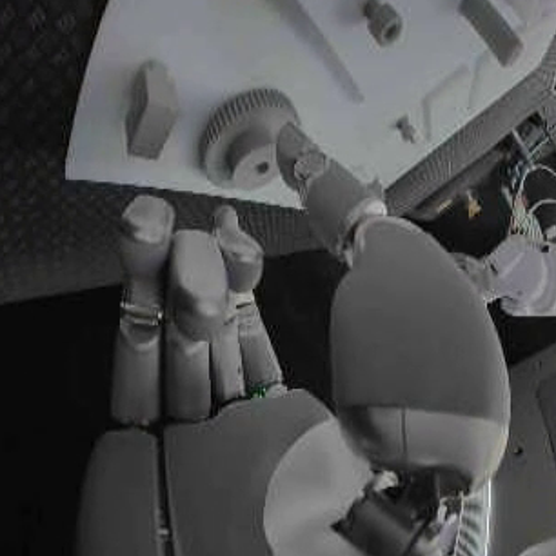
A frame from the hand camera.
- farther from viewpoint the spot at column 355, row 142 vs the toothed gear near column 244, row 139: the spot at column 355, row 142
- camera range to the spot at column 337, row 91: 0.131 m
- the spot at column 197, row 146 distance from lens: 0.123 m
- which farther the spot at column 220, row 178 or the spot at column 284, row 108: the spot at column 220, row 178
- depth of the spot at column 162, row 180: 0.133 m
